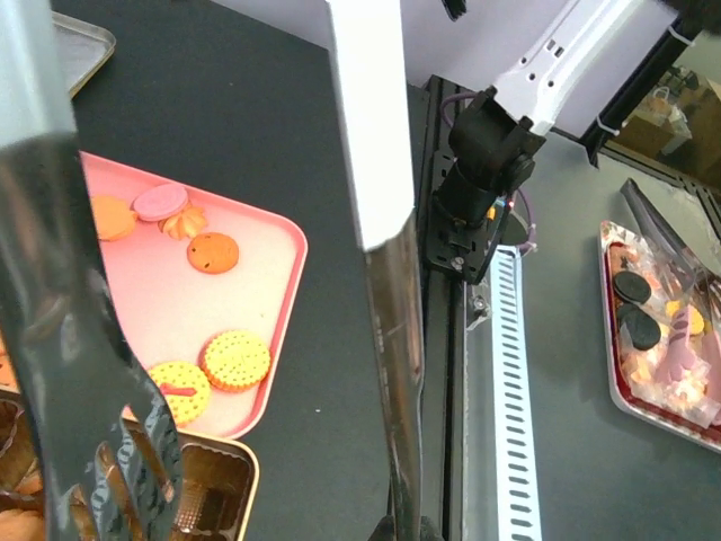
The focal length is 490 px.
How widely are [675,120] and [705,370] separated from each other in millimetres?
2876

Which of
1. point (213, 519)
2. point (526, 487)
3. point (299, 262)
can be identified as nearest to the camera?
point (213, 519)

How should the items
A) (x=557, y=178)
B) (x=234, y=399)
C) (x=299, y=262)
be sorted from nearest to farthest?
(x=234, y=399)
(x=299, y=262)
(x=557, y=178)

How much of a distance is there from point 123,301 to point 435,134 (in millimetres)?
455

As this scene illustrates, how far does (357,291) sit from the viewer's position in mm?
466

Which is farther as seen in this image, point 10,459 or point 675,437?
point 675,437

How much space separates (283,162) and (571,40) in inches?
12.09

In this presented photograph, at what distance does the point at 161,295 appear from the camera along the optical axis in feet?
1.31

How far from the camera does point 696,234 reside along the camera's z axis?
742 millimetres

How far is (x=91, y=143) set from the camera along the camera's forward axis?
47.5 centimetres

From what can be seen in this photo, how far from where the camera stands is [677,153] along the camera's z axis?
2.83 metres

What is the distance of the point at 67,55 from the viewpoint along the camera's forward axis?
534 mm

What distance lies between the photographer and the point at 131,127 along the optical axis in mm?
502

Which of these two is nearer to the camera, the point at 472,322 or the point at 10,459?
the point at 10,459

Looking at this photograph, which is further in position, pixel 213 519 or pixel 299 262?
pixel 299 262

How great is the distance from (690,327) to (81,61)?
0.70 metres

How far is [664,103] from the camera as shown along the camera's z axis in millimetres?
2793

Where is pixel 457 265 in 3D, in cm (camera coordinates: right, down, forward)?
(10.4, -0.5, 51.5)

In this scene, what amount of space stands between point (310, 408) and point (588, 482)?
0.25 metres

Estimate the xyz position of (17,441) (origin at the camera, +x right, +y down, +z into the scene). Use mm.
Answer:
(-185, 93, 281)

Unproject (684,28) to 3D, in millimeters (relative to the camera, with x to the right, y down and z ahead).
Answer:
(451, -337, 639)

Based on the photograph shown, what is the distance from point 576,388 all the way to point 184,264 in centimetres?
38.6

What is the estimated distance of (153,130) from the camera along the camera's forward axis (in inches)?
20.04
